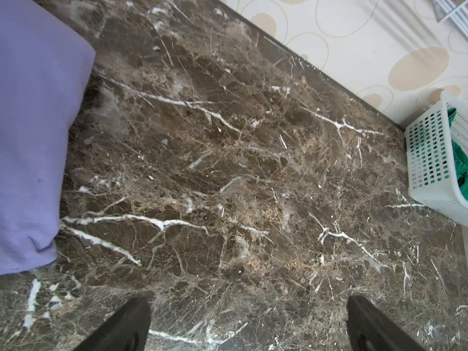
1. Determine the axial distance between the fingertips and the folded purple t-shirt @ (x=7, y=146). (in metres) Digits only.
0.111
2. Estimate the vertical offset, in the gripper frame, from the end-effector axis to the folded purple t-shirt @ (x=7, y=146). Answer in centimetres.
3.7 up
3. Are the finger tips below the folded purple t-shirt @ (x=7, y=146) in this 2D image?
yes
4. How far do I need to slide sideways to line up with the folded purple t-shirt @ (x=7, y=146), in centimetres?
20.2 to the left
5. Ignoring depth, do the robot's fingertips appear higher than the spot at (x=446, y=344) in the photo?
yes
